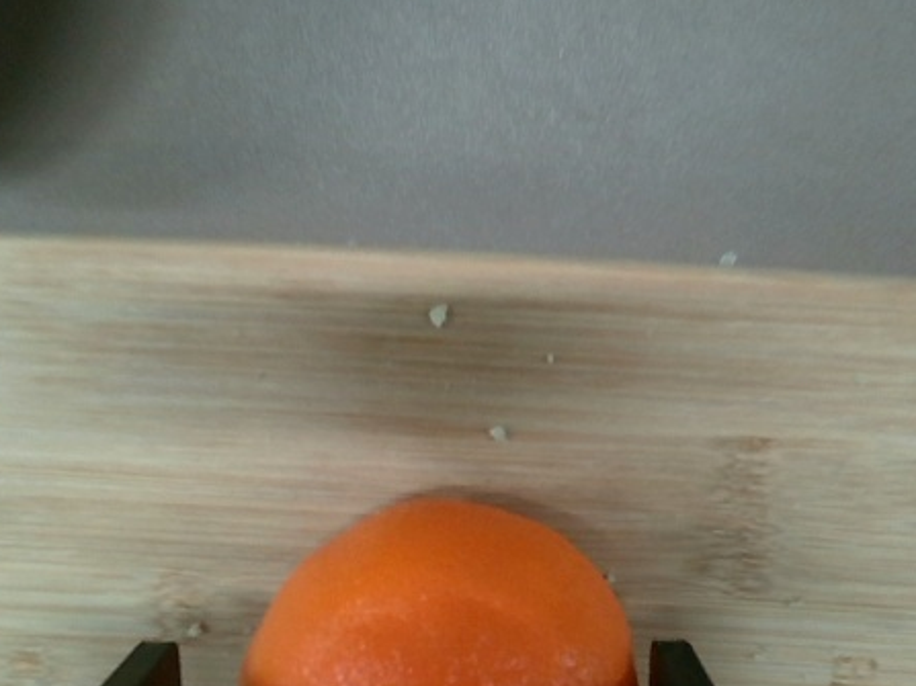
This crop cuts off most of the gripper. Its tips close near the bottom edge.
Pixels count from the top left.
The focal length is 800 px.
- Cam view up-or-down from the tool axis for the cutting board at x=769, y=451: Up
- sideways move to the cutting board at x=769, y=451: Right 0.075 metres
- the cutting board at x=769, y=451 depth along approach from the jaw tips: 0.010 metres
